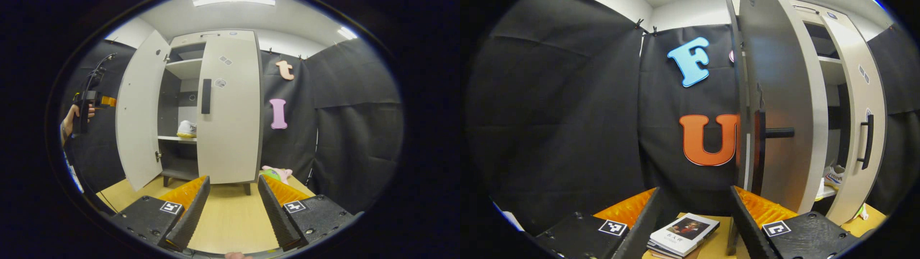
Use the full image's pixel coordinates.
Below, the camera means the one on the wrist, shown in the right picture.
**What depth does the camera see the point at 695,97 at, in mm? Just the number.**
764

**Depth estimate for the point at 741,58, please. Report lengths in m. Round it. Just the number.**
0.29

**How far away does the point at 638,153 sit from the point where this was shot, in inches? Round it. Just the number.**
30

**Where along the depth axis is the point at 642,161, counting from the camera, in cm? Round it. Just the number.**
80

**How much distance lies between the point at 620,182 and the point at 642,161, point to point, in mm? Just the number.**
186

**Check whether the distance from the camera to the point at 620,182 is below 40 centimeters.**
no

